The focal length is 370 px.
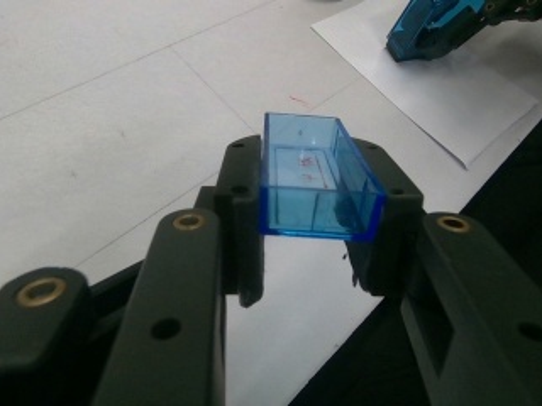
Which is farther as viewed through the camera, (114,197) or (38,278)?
(114,197)

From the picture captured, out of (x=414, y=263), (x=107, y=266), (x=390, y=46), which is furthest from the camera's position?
(x=390, y=46)

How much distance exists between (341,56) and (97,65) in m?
0.162

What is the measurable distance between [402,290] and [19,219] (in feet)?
0.562

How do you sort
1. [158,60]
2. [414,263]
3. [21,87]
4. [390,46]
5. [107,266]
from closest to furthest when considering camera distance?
[414,263], [107,266], [21,87], [158,60], [390,46]

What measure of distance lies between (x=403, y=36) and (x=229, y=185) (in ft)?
0.745

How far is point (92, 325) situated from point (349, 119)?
0.206 metres

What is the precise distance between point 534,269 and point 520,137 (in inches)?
3.80

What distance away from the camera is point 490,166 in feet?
0.795

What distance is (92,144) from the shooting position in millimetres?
197

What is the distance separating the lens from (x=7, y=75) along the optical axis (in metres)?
0.206

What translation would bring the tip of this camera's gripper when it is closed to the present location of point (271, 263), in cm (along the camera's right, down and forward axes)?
(-0.6, 3.5, 7.8)

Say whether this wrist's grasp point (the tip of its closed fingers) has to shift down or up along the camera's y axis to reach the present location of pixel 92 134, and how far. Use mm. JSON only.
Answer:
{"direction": "up", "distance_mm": 33}

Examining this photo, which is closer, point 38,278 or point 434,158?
point 38,278

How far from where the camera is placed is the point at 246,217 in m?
0.085

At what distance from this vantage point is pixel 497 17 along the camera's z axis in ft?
0.777

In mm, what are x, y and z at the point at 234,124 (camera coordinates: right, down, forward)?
(-22, -47, 220)

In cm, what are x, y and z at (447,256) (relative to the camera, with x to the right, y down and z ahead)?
(3.4, 1.0, 6.9)

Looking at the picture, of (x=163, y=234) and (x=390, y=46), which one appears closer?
(x=163, y=234)

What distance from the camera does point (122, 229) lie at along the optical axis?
0.588ft

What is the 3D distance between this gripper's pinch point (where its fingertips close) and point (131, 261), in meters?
0.102

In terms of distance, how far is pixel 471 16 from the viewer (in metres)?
0.238

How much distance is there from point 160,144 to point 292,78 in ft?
0.326

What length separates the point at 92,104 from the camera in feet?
0.682

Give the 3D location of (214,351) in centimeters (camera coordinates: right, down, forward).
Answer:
(-0.8, 2.1, 5.1)

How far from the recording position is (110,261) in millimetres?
171

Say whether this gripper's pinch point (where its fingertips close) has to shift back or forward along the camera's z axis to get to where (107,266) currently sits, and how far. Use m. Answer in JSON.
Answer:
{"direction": "forward", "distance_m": 0.062}
